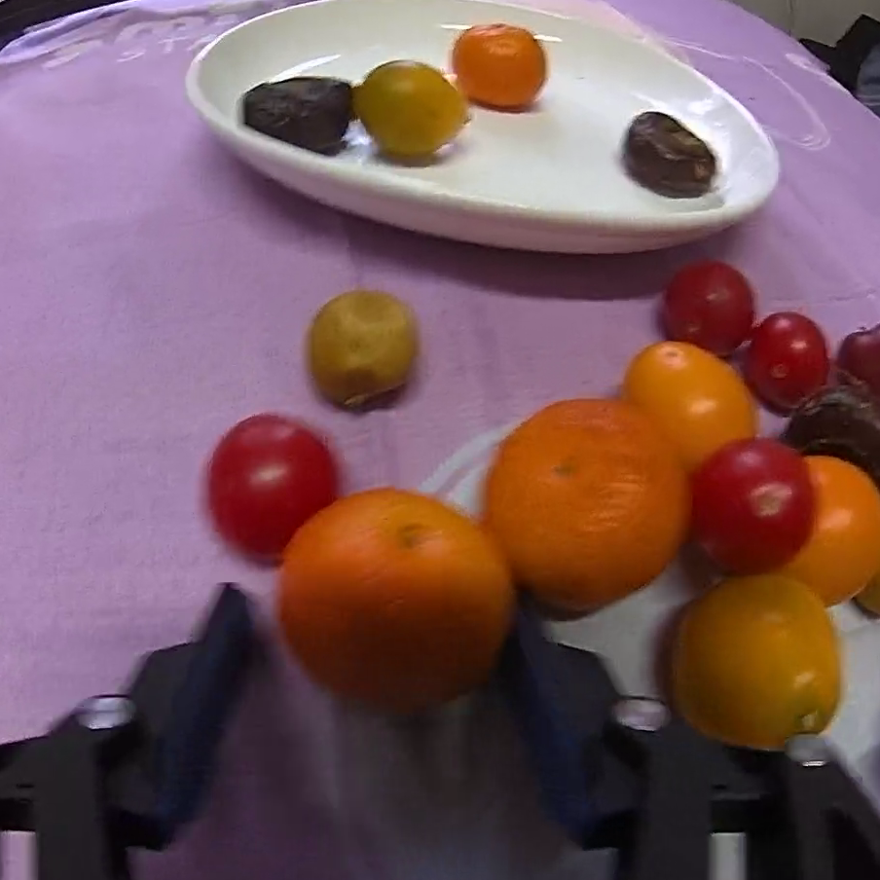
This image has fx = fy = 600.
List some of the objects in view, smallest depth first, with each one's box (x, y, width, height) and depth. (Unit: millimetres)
orange cherry tomato: [670, 574, 172, 176]; 86 mm
red cherry tomato: [692, 439, 123, 135]; 95 mm
red cherry tomato: [206, 414, 134, 144]; 116 mm
orange cherry tomato: [622, 342, 135, 131]; 122 mm
red cherry tomato: [744, 312, 86, 100]; 144 mm
red cherry tomato: [662, 260, 93, 97]; 152 mm
yellow cherry tomato: [353, 61, 115, 100]; 185 mm
brown dried date: [240, 76, 113, 79]; 190 mm
brown dried date: [623, 111, 94, 87]; 192 mm
orange cherry tomato: [452, 23, 95, 87]; 220 mm

